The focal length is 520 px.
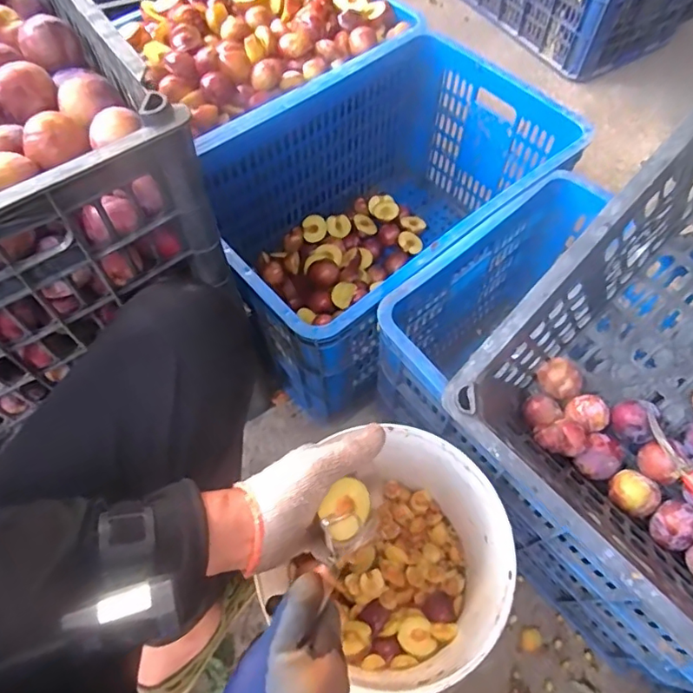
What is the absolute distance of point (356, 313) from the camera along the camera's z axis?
0.607 meters

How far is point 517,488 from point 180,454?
37.0cm

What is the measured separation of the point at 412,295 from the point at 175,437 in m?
0.327

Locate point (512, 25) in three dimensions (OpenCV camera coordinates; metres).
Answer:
(0.423, -0.816, 1.332)

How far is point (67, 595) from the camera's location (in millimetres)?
336

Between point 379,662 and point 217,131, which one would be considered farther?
point 217,131

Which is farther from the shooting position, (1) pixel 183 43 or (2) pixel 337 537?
(1) pixel 183 43

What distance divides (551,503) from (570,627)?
40.2 centimetres

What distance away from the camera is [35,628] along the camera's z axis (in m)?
0.327

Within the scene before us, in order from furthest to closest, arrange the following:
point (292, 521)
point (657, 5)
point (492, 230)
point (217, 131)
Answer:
1. point (657, 5)
2. point (217, 131)
3. point (492, 230)
4. point (292, 521)

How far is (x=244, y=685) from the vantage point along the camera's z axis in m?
0.327

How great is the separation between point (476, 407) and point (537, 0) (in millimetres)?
1219

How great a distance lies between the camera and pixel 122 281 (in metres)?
0.490

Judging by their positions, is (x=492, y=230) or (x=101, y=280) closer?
(x=101, y=280)

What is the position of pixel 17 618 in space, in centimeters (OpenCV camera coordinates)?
(-20.4, 16.9, 32.5)

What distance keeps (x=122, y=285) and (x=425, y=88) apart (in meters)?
0.664

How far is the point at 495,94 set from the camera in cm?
83.6

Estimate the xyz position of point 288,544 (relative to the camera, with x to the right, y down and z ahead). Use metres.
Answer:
(-0.046, 0.156, 0.413)

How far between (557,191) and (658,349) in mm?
249

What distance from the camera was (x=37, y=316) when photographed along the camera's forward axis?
1.507 feet

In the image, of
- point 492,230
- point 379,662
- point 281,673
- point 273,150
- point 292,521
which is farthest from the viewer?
point 273,150

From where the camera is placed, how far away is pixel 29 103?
0.495 m

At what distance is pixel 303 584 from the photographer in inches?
14.45
